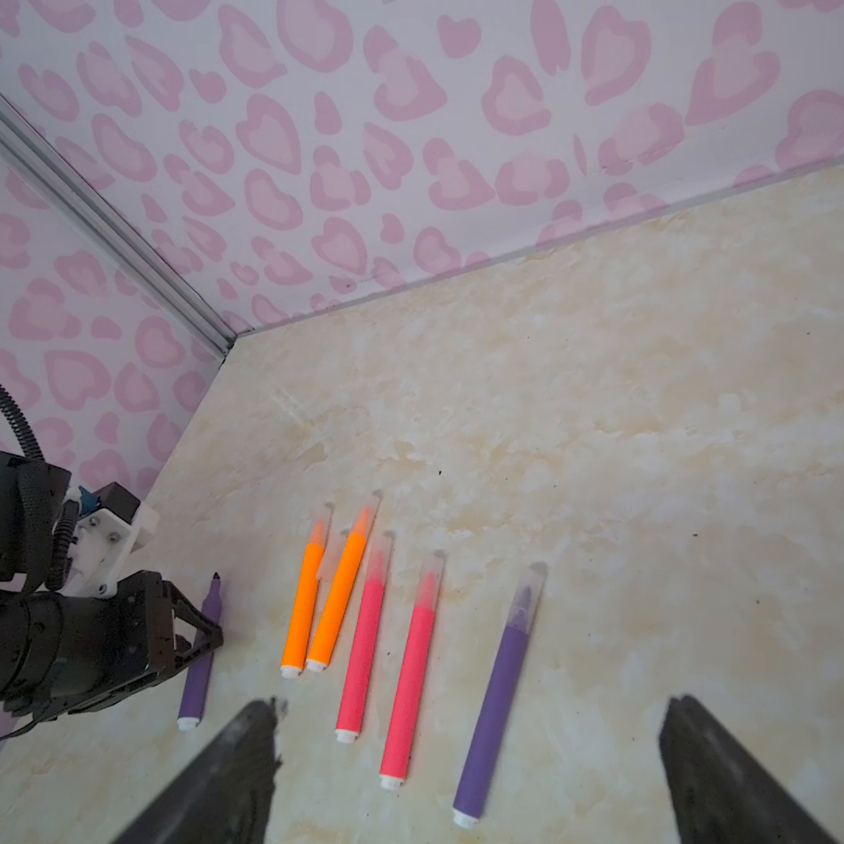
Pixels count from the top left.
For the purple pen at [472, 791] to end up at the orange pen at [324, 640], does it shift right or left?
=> Left
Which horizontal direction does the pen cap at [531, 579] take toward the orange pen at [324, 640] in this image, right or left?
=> Left
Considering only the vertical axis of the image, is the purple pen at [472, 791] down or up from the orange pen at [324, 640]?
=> Down
